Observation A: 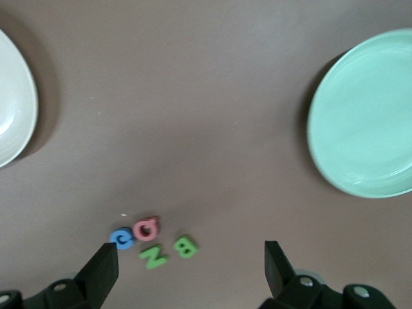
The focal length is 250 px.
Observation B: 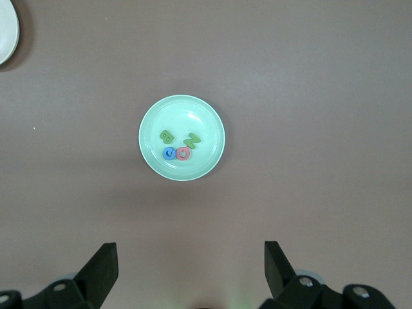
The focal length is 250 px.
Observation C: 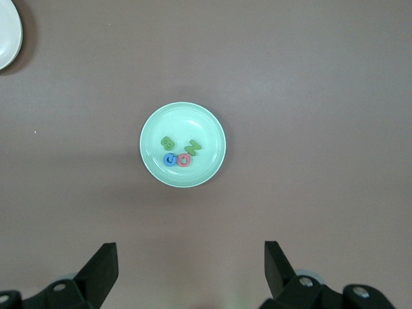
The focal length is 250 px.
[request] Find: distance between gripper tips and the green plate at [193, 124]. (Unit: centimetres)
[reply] 44.0
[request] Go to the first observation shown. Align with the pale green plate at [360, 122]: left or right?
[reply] right
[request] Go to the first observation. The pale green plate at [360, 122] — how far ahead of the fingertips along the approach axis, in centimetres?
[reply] 15.9
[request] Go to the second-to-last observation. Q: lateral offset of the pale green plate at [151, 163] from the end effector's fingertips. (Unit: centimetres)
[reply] left: 11.6
